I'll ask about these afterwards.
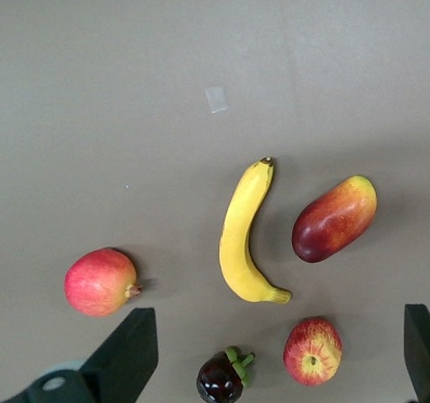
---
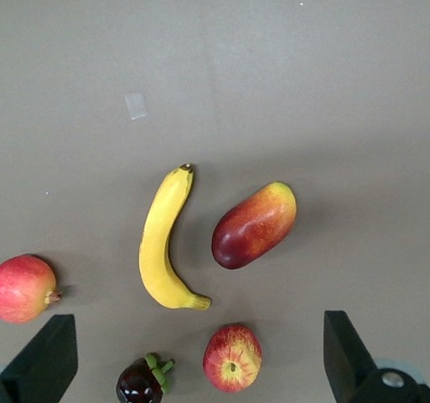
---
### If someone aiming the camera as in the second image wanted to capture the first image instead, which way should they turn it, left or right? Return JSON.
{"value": "left"}

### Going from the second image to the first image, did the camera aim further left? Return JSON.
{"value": "yes"}

